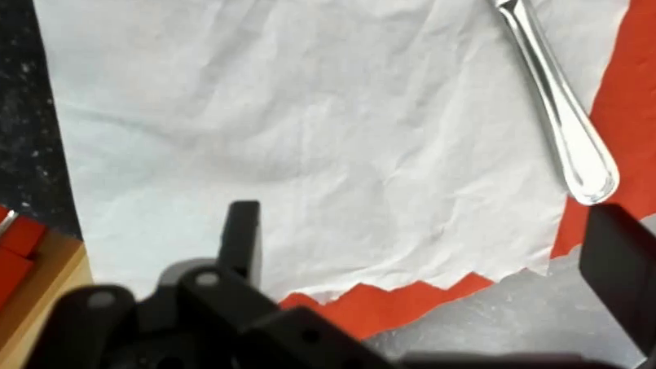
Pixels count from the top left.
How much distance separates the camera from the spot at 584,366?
It's roughly 9.7 centimetres from the lens.
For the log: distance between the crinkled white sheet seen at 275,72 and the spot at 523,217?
Around 12.8 centimetres, point to point.
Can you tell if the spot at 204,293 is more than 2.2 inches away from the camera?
Yes.
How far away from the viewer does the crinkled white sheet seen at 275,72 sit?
I'd estimate 20.0 centimetres.
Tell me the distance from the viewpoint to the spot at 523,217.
25.9 centimetres from the camera.
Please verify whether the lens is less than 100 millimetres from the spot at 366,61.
No.
